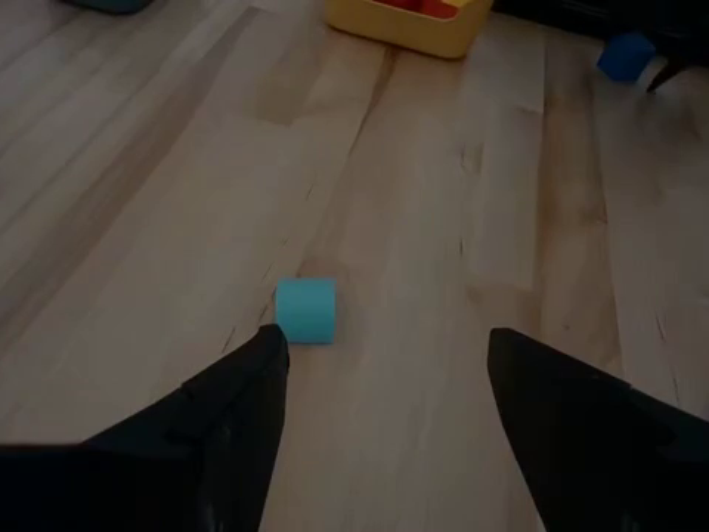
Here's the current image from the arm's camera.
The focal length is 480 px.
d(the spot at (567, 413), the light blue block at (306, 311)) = 169 mm
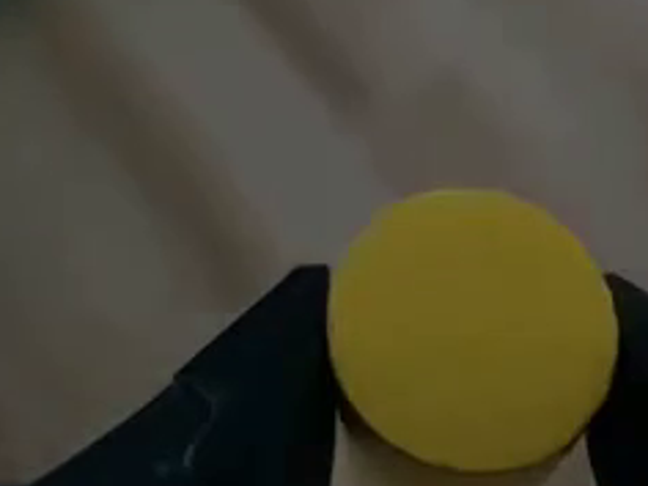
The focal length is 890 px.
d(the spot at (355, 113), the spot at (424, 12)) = 53 mm
